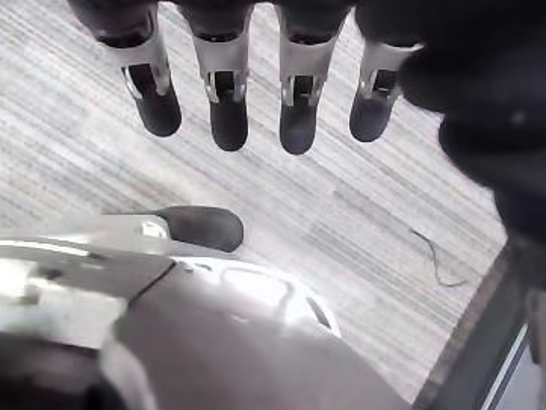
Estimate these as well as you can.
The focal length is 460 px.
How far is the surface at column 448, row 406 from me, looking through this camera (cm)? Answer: 57.0 centimetres
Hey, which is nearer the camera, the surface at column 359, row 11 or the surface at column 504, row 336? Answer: the surface at column 359, row 11
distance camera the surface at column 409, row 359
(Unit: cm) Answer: 61.6 centimetres
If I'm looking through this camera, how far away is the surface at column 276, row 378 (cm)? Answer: 8.2 centimetres
